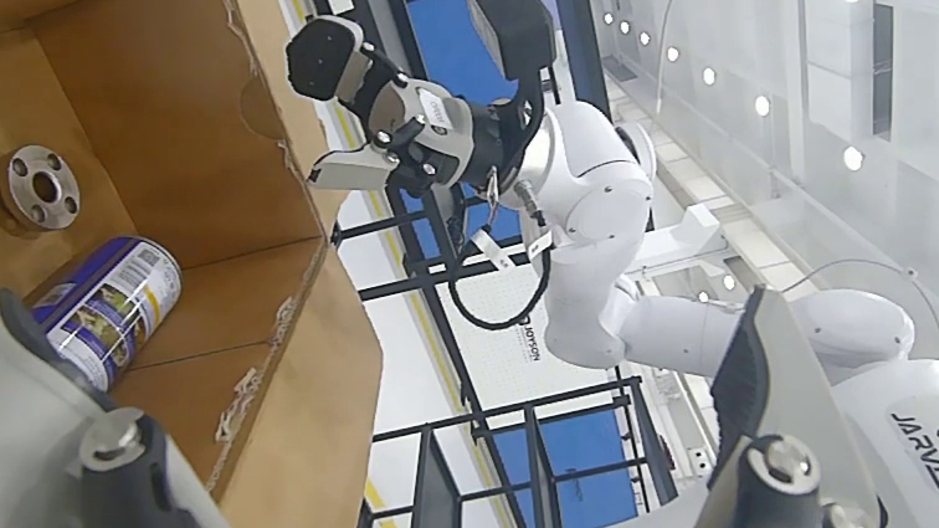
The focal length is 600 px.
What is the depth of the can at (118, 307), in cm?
37.1
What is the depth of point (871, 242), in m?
5.197
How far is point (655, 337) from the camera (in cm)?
60.5
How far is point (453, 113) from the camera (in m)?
0.398
